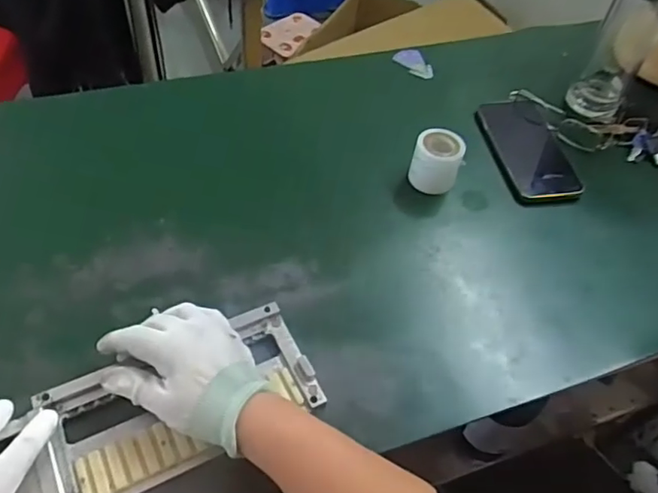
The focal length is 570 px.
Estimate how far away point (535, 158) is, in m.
0.654
